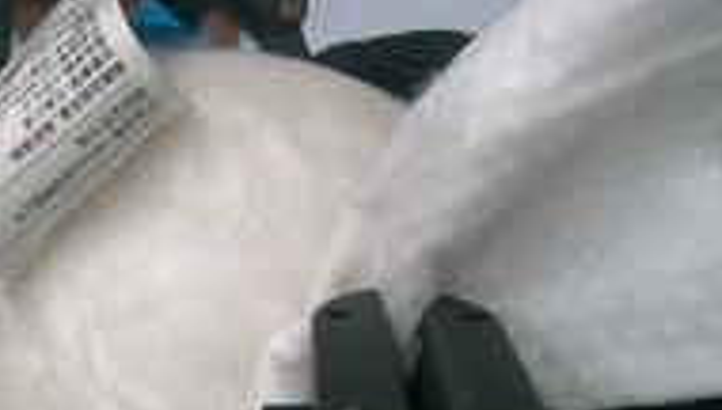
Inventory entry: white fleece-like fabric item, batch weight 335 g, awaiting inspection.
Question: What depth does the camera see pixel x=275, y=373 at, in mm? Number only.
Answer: 112

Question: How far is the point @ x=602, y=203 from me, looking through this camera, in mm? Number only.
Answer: 118

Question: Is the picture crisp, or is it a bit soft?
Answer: The picture is soft and slightly blurry, so fine detail is hard to make out.

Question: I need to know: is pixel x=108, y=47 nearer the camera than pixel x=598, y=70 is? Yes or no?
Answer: No

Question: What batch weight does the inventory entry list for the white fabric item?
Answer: The entry lists a batch weight of 335 g.

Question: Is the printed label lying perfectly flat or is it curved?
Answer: It's curved.

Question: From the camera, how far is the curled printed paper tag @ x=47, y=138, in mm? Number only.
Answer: 143

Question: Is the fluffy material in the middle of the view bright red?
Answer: No, it's white.

